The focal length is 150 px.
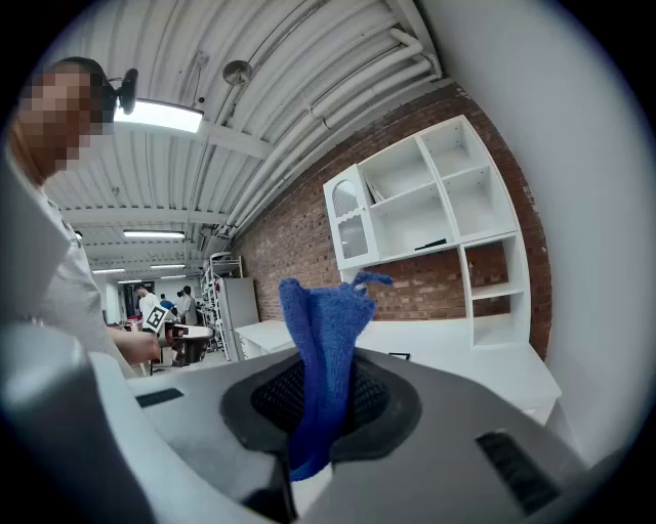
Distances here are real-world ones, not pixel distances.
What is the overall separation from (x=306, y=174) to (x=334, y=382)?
196.0 cm

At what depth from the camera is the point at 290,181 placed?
71.76 inches

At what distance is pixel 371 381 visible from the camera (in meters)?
0.064

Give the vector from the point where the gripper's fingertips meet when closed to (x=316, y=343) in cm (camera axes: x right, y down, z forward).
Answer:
(0.0, -0.6, -2.0)

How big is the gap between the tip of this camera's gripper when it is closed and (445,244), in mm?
764

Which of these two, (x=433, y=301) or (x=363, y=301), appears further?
(x=433, y=301)

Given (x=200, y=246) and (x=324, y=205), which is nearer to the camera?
(x=324, y=205)

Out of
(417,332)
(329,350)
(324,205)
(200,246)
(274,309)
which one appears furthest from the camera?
(200,246)

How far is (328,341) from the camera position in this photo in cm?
8.6

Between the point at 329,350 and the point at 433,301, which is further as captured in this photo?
the point at 433,301

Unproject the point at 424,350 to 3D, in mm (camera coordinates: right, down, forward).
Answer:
(497, 440, 658)

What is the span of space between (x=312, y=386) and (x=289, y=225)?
1.929 m

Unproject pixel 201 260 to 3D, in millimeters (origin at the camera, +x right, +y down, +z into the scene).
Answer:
(-3550, -134, 3617)

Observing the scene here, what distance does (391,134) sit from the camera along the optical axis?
1.006 meters

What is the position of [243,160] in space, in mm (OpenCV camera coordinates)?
(-1083, -1347, 1604)

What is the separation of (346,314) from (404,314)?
113.3 centimetres

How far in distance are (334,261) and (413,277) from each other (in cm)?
70.7

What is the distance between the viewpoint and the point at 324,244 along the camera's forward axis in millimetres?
1509

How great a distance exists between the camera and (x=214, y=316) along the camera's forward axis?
7.987ft

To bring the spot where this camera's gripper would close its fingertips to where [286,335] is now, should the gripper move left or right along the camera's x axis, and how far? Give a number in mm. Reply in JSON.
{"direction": "left", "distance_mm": 409}

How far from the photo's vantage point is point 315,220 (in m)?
1.583

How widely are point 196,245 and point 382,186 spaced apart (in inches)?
174.79

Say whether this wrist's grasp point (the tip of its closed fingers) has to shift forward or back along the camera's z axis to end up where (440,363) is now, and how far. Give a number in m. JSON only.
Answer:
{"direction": "forward", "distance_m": 0.402}

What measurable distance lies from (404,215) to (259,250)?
2.176m

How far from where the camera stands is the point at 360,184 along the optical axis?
876 millimetres

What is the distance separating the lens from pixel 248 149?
132.3 centimetres

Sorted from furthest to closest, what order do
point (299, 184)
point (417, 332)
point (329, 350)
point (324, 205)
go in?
point (299, 184)
point (324, 205)
point (417, 332)
point (329, 350)
